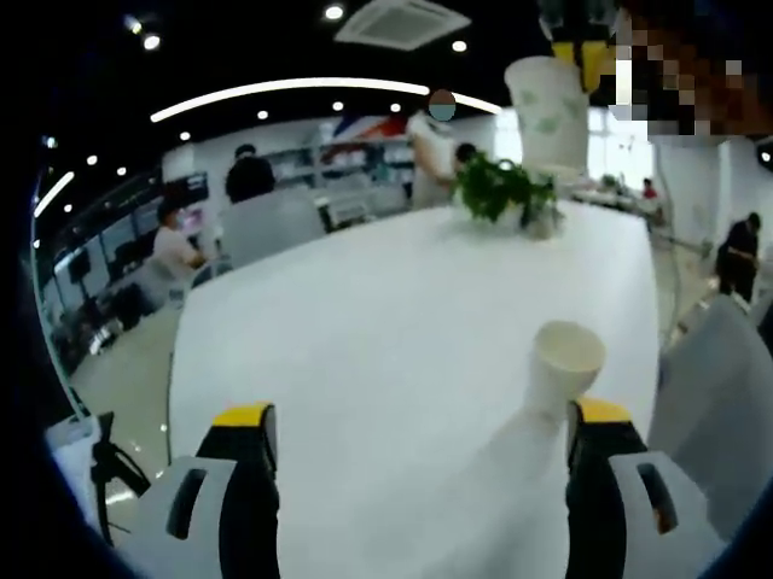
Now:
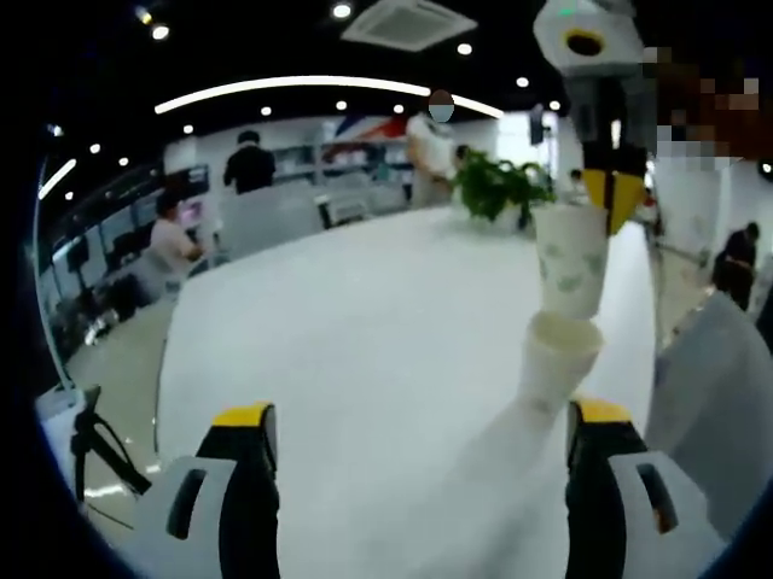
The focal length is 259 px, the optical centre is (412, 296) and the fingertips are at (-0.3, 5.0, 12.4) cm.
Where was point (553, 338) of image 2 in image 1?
[559, 353]
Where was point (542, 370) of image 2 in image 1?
[548, 383]
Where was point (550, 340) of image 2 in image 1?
[555, 355]
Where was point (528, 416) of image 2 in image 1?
[534, 426]
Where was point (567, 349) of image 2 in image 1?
[572, 364]
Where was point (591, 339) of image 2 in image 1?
[595, 352]
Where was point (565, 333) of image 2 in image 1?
[570, 348]
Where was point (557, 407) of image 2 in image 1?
[561, 416]
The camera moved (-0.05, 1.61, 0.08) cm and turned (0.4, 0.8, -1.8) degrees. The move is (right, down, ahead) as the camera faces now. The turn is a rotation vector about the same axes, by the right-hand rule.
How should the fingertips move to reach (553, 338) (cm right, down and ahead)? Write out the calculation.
Same point in image 1: (559, 353)
Lens distortion: too large to triangulate
Depth by eye ≈ 19.1 cm
Right of the camera ≈ 11.8 cm
Down from the camera ≈ 3.5 cm
Offset = (right, down, depth) - fingertips = (11.8, 3.5, 19.1) - (-0.3, 5.0, 12.4) = (12.1, -1.5, 6.7) cm
Would the fingertips close on that exact spot? no
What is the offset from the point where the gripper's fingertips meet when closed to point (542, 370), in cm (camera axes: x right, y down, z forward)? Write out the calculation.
Same point in image 1: (548, 383)
Lens distortion: too large to triangulate
Depth by eye ≈ 19.4 cm
Right of the camera ≈ 11.1 cm
Down from the camera ≈ 6.3 cm
Offset = (right, down, depth) - fingertips = (11.1, 6.3, 19.4) - (-0.3, 5.0, 12.4) = (11.4, 1.3, 7.0) cm
Would the fingertips close on that exact spot? no
